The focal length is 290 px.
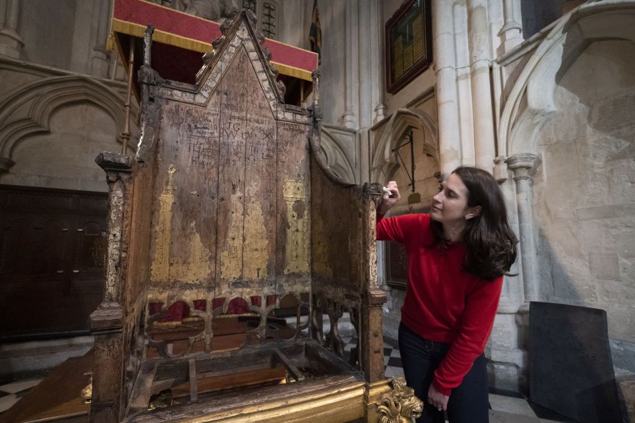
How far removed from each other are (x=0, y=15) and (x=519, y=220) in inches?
229

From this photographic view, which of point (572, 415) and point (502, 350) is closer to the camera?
point (572, 415)

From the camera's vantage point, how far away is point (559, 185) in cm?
242

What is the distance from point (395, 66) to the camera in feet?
14.2

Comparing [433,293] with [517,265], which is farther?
[517,265]

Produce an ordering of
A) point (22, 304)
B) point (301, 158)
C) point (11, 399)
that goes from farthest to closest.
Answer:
point (22, 304)
point (11, 399)
point (301, 158)

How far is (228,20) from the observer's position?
5.58 feet

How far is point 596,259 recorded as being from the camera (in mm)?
2172

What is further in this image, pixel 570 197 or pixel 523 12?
pixel 523 12

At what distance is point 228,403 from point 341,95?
16.6ft

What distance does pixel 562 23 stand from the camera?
2275mm

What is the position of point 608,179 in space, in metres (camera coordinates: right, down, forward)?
(2.13, -0.24, 2.13)

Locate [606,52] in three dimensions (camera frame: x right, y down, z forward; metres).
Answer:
(2.21, -1.22, 2.23)

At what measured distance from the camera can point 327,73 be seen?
556 centimetres

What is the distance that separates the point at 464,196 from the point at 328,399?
87 centimetres

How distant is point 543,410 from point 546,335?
0.51 metres

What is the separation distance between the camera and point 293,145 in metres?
1.76

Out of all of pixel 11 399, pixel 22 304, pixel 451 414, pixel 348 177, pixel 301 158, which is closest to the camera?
pixel 451 414

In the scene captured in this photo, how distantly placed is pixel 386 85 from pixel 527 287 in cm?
349

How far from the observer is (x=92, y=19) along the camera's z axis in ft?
13.8

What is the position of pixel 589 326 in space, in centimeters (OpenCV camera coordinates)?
(187, 79, 200)

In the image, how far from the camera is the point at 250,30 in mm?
1726

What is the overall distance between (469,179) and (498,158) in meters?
1.97
